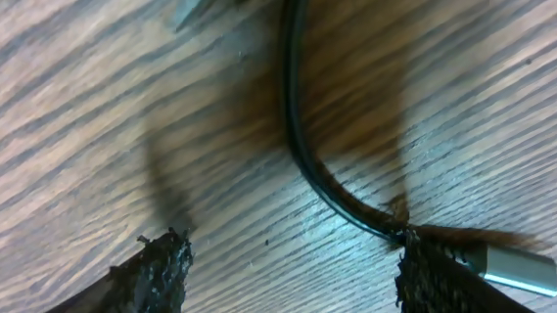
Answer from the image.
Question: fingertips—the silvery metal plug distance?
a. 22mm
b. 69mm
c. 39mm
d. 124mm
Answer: b.

